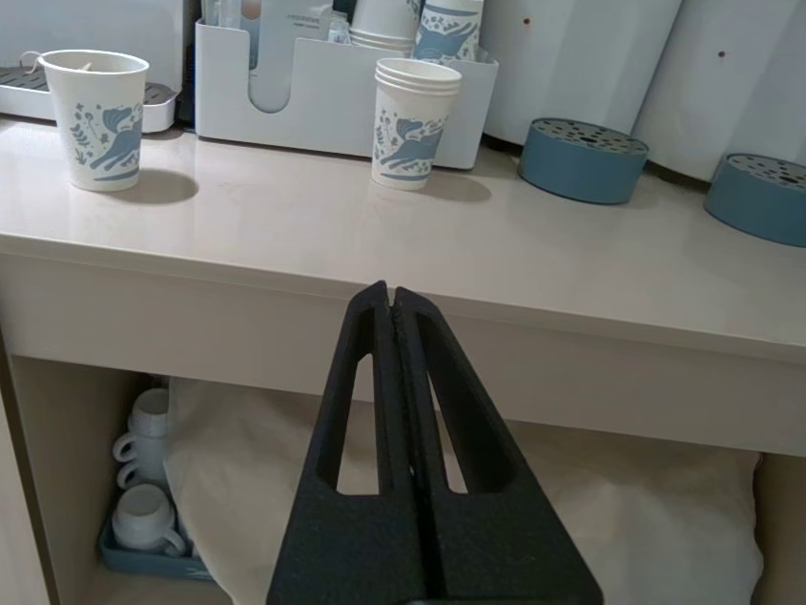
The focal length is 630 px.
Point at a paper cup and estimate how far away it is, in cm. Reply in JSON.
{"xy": [419, 90], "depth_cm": 51.7}
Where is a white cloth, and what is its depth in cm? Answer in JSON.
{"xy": [648, 495], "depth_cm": 69.3}
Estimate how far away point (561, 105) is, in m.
0.67
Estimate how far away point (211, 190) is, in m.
0.51
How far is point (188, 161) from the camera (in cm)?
55.6
